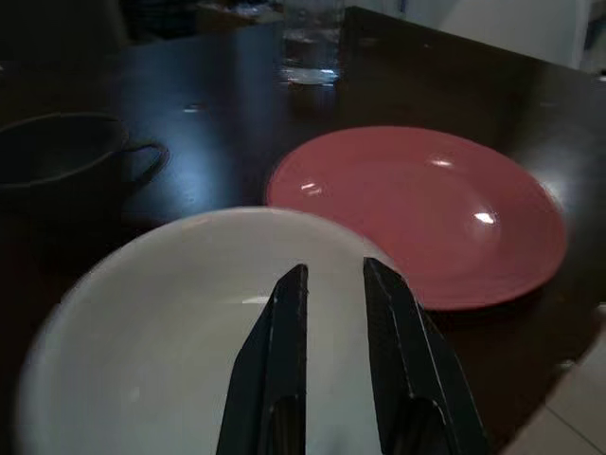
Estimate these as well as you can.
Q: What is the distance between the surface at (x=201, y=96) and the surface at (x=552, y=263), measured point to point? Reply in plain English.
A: The distance separating the surface at (x=201, y=96) and the surface at (x=552, y=263) is roughly 40.8 cm.
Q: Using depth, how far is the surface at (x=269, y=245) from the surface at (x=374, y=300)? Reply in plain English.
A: Going straight from the surface at (x=269, y=245) to the surface at (x=374, y=300) covers 12.0 cm.
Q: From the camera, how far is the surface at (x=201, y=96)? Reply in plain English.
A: Along the camera's viewing axis, the surface at (x=201, y=96) is 46.8 cm out.
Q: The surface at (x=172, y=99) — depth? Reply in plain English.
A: The range from the camera to the surface at (x=172, y=99) is 46.0 cm.
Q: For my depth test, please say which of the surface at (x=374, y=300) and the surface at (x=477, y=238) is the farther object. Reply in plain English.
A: Of the pair the surface at (x=374, y=300) and the surface at (x=477, y=238), the one farther out is the surface at (x=477, y=238).
